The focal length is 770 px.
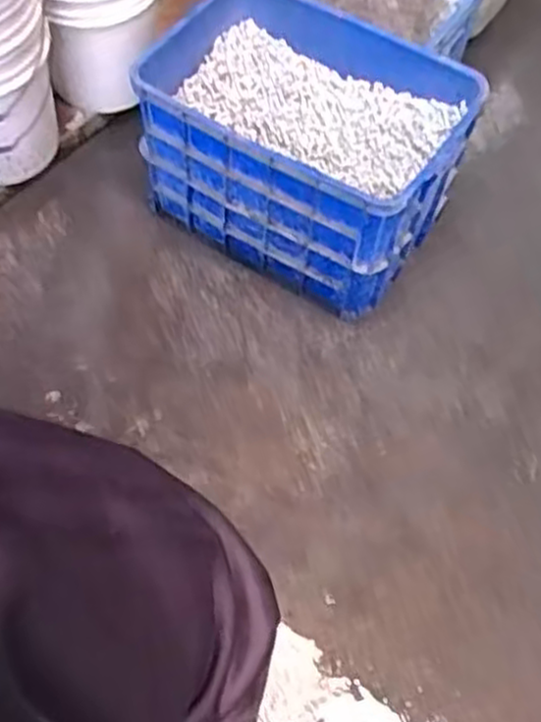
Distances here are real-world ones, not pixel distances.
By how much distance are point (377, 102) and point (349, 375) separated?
0.598 metres

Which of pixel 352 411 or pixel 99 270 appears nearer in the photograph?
pixel 352 411

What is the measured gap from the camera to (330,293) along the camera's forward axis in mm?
1641

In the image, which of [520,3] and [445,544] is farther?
[520,3]

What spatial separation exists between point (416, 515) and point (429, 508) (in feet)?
0.087

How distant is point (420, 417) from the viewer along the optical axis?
60.63 inches

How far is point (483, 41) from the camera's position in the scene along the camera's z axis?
2108mm

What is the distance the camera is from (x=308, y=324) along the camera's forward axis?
1668 millimetres

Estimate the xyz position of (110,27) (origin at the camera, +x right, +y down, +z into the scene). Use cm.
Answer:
(-34.3, -71.5, 162.5)

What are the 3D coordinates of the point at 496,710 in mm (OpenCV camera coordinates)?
(377, 584, 1295)

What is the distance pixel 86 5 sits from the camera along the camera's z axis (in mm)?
1555

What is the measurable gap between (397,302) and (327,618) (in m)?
0.698

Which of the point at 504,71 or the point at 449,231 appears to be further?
the point at 504,71

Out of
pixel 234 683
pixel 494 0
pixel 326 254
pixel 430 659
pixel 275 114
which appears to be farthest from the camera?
pixel 494 0

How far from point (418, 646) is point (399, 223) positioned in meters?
0.763

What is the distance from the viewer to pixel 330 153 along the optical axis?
170.1 centimetres

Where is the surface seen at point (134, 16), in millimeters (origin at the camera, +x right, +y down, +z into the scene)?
(-299, -755, 1665)

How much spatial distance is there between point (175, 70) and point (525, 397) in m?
1.008

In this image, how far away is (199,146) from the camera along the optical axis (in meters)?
1.513

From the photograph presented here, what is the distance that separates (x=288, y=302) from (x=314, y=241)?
201 mm

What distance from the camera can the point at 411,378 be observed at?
1.596 metres

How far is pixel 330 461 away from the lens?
4.974ft

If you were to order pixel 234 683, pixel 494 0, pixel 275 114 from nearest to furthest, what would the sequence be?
pixel 234 683
pixel 275 114
pixel 494 0
